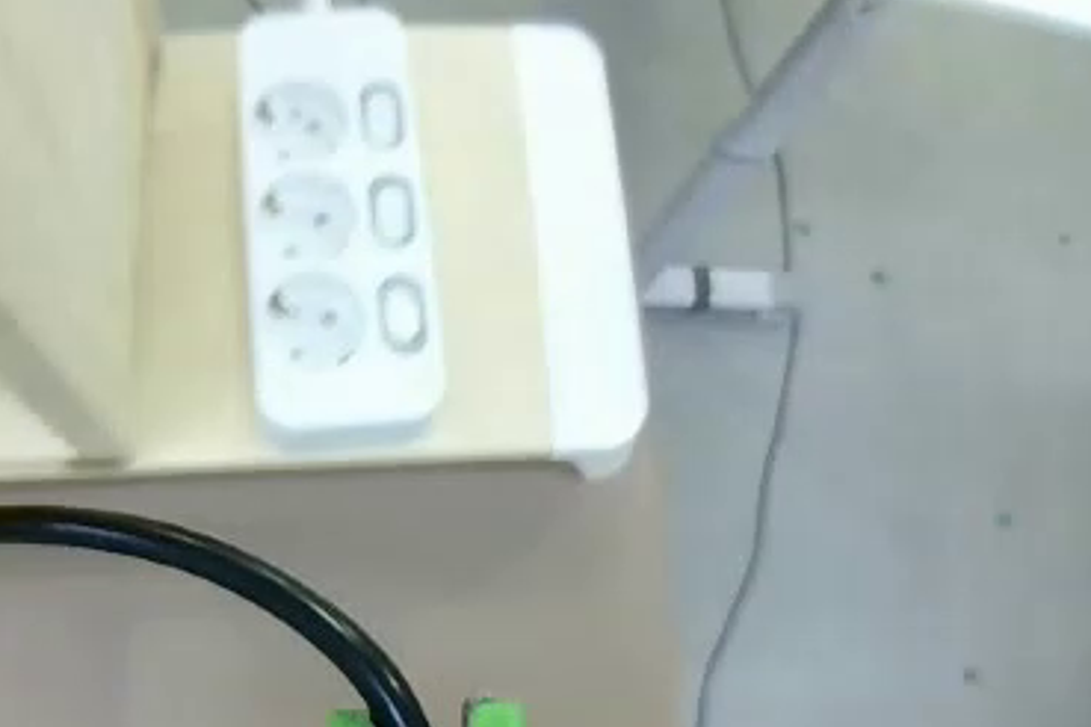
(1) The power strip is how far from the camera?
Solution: Depth: 15.6 inches.
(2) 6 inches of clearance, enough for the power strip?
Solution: yes
